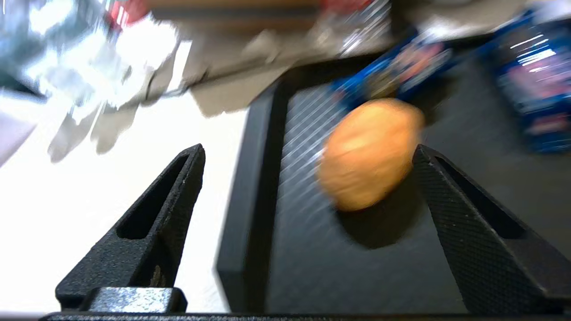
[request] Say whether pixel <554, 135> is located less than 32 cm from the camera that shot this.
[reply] yes
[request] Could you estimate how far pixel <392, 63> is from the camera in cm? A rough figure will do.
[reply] 28
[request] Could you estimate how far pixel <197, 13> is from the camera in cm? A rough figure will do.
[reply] 40
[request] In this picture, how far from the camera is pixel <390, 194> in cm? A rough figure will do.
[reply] 25
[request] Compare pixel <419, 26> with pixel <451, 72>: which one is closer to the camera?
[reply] pixel <451, 72>
